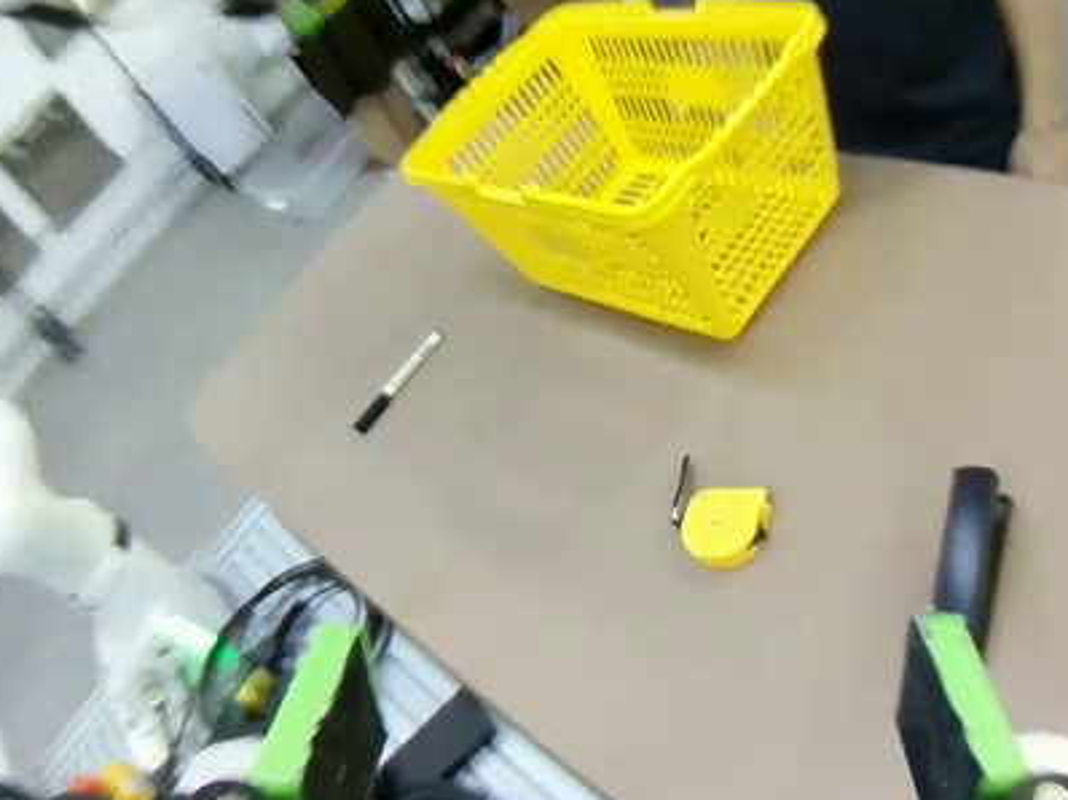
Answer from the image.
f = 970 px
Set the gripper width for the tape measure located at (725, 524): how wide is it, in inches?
Around 2.5 in, I'd say.
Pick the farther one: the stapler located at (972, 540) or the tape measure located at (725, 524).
The tape measure is the farther one.
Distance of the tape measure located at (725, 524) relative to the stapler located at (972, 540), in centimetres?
That's roughly 18.6 cm.
